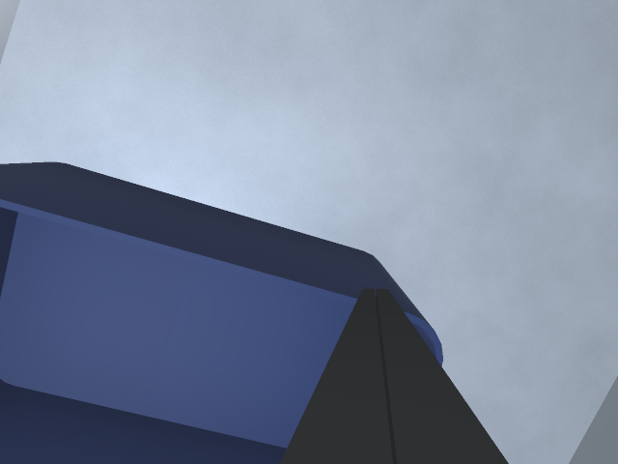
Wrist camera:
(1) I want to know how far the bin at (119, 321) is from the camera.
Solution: Approximately 0.223m
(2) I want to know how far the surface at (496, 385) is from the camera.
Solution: Approximately 0.241m
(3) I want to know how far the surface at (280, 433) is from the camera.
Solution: Approximately 0.238m
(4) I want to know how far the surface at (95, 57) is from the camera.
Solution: Approximately 0.204m
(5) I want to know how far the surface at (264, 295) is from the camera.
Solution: Approximately 0.224m
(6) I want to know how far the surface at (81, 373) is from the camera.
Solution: Approximately 0.227m
